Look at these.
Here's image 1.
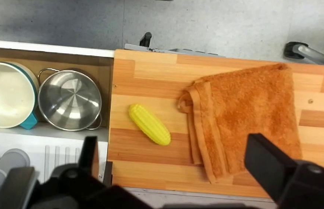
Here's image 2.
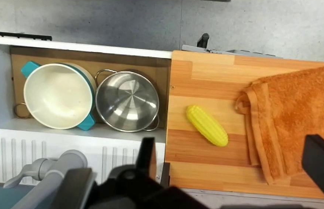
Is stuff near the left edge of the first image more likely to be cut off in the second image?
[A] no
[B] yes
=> A
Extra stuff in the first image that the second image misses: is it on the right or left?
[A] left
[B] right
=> B
